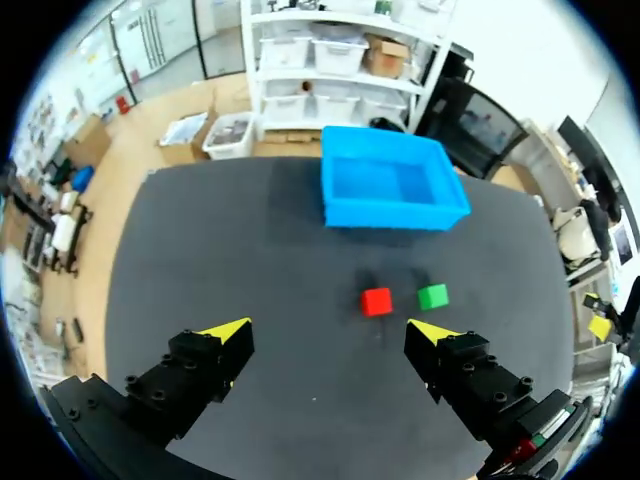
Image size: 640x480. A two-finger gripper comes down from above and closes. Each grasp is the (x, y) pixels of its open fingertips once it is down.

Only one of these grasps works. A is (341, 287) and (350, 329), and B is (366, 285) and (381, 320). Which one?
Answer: B

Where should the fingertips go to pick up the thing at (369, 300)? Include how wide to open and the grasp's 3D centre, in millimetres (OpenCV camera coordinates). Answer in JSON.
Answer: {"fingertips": [[354, 306], [391, 300]], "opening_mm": 53, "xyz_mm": [59, 78, 268]}

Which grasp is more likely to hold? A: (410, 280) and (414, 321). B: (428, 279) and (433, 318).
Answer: B

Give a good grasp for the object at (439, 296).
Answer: [[409, 301], [449, 295]]

